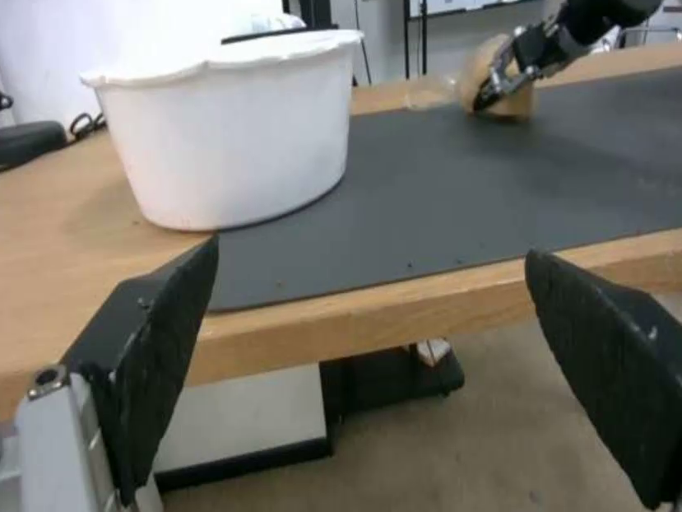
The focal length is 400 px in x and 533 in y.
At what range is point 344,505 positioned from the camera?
40.94 inches

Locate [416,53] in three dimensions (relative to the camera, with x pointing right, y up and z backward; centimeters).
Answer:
(55.4, 110.8, -292.1)

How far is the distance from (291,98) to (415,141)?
0.207m

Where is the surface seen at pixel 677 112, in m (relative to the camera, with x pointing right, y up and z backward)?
(0.369, 0.118, -0.436)

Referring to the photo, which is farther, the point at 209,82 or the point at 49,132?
the point at 49,132

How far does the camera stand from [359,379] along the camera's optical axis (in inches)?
51.93

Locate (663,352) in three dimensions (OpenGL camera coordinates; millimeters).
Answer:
(64, -14, -78)

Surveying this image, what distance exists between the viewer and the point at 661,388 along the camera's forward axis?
0.076 metres

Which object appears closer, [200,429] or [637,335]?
[637,335]

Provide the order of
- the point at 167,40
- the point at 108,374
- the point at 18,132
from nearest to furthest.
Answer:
the point at 108,374
the point at 18,132
the point at 167,40

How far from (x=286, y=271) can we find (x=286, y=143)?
0.078 m

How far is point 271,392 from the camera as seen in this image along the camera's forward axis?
111.2 centimetres

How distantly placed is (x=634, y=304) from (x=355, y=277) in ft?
0.534

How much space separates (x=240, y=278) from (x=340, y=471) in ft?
3.201

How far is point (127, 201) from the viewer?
39.2cm

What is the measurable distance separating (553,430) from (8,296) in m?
1.272

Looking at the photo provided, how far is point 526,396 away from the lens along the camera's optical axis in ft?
4.123

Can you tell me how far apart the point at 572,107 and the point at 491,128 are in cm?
12.2

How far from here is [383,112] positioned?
22.70 inches

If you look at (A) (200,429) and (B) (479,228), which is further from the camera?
(A) (200,429)

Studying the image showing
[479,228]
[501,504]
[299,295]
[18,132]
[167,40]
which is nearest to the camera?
[299,295]

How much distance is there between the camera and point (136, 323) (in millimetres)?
86

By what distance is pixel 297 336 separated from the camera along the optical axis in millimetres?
226
